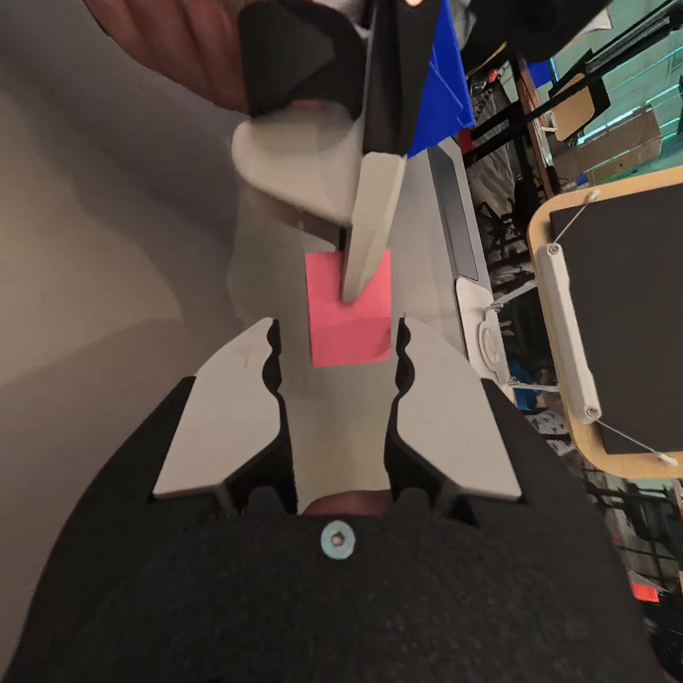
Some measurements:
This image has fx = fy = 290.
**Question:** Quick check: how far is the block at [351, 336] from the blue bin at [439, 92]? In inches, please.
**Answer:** 11.6

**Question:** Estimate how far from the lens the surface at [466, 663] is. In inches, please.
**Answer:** 1.5

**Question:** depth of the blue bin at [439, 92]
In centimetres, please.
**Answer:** 27.9

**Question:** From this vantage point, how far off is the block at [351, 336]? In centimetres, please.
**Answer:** 13.3

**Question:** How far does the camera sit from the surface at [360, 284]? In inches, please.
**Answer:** 4.8

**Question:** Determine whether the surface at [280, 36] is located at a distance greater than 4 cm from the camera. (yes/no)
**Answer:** Yes

